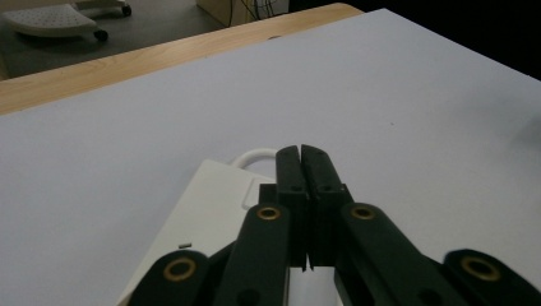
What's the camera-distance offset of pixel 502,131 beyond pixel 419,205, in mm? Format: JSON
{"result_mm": 80}
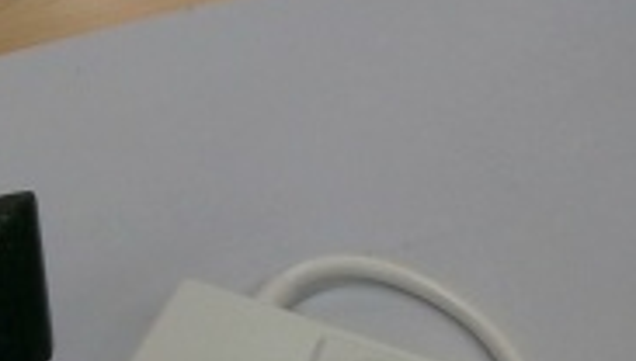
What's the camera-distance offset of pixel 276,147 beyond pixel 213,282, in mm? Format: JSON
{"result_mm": 54}
